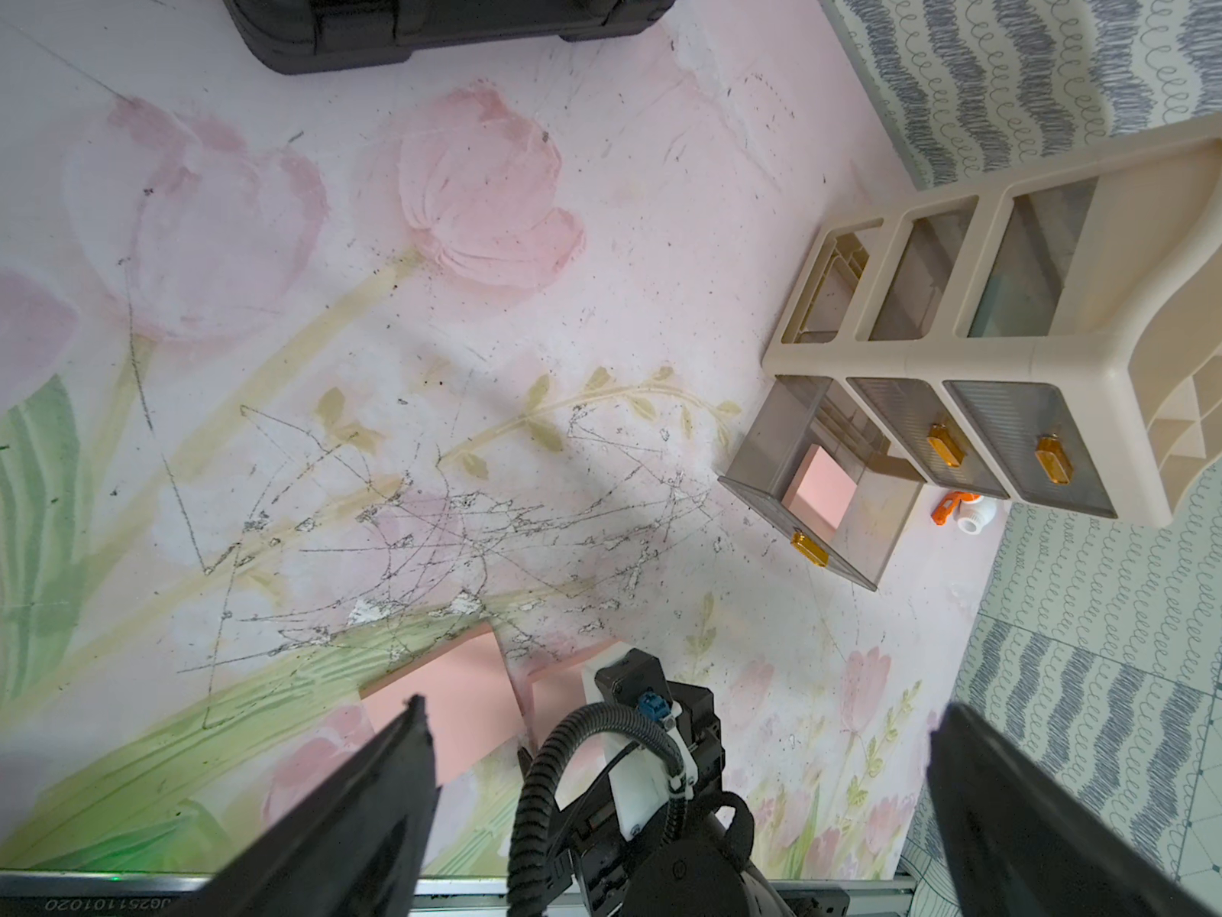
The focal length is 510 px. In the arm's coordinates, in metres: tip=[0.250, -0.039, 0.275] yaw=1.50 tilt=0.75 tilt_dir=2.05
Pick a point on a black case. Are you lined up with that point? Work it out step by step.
Black case: at (305, 36)
Going straight down, the gripper lands at: (407, 501)
Gap right in the image ≈ -0.037 m
Gap up in the image ≈ 0.199 m
Image right, in the arm's axes = (cos(yaw), sin(yaw)) = (cos(1.50), sin(1.50)) = (0.071, 0.997)
Image up, in the arm's axes = (-sin(yaw), cos(yaw)) = (-0.997, 0.071)
Move = gap right × image right + gap up × image up = -0.037 × (0.071, 0.997) + 0.199 × (-0.997, 0.071) = (-0.201, -0.023) m
New position = tip + move = (0.250, -0.039) + (-0.201, -0.023) = (0.049, -0.062) m
Length of the move = √((-0.201)² + (-0.023)²) = 0.202 m
Lined up (within 0.02 m)? 0.202 ≥ 0.02, so no
